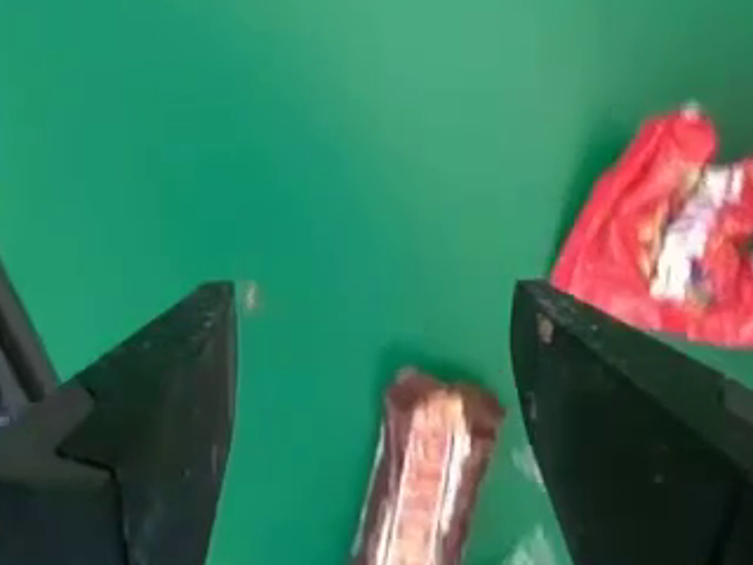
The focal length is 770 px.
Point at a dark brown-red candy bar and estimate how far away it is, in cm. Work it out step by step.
Pixel: (443, 417)
Endpoints: (371, 490), (472, 513)
Size in the image = sqrt((472 - 371)^2 + (513 - 490)^2) = 104 px
True size ≈ 3.3 cm
Distance from the camera = focal length * true size / size in the image = 770 * 3.3 / 104 = 24.4 cm
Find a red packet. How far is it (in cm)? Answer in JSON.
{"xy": [657, 262], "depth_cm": 24.6}
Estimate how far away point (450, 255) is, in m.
0.26
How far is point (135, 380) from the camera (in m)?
0.07
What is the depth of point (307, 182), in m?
0.26
